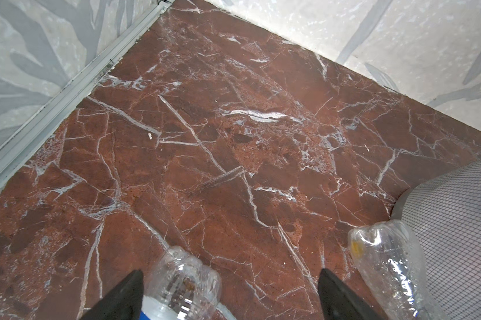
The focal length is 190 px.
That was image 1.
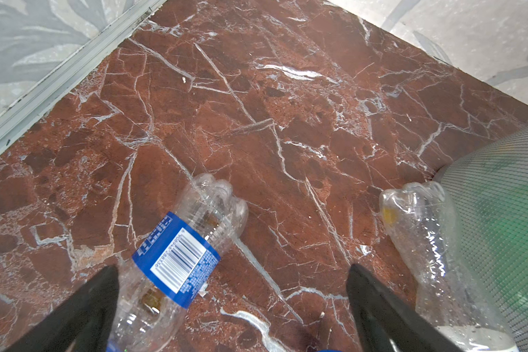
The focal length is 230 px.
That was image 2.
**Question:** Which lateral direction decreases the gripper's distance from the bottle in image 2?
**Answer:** Left

